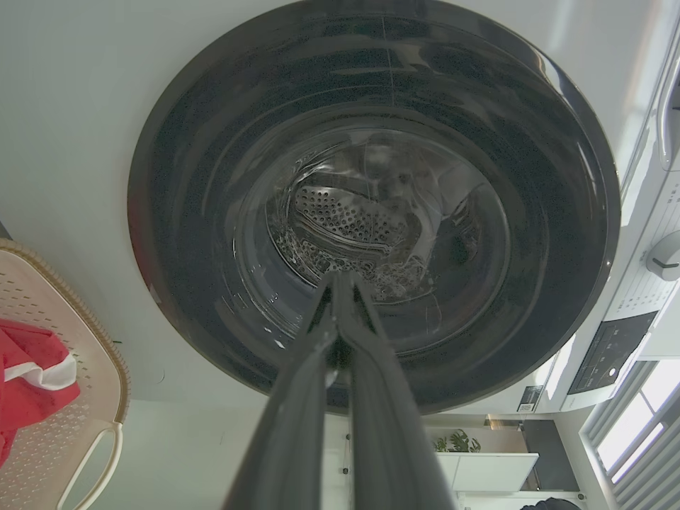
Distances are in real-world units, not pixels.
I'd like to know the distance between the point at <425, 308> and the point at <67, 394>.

47.5 centimetres

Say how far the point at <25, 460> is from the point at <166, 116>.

42.6 centimetres

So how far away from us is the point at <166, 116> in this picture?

31.1 centimetres

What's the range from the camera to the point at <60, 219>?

40.9 centimetres

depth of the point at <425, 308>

44.7 centimetres

